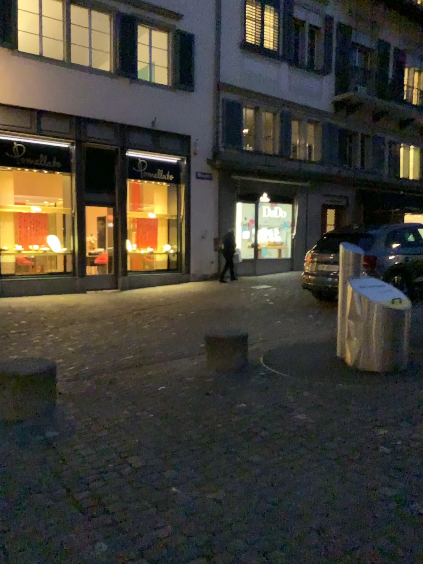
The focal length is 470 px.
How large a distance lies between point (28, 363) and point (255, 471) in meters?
2.33

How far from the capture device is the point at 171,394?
4320 millimetres

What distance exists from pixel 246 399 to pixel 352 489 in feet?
5.42

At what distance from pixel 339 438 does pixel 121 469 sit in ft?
4.83

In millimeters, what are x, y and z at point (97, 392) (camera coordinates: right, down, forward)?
(-1068, 1093, 4414)

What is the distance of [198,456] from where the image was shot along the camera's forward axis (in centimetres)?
303

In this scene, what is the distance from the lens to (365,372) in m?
4.73

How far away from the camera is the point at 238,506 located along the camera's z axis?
2424 millimetres

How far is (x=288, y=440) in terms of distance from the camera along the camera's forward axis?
10.6 feet

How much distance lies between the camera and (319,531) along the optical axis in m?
2.20

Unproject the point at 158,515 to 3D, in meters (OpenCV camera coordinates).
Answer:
(-0.26, 1.21, 2.37)

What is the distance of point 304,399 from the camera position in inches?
160

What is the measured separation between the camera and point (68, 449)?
320 cm

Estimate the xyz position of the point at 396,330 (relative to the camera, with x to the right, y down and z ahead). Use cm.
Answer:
(190, 56, 480)

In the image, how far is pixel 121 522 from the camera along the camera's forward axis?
2.33 m
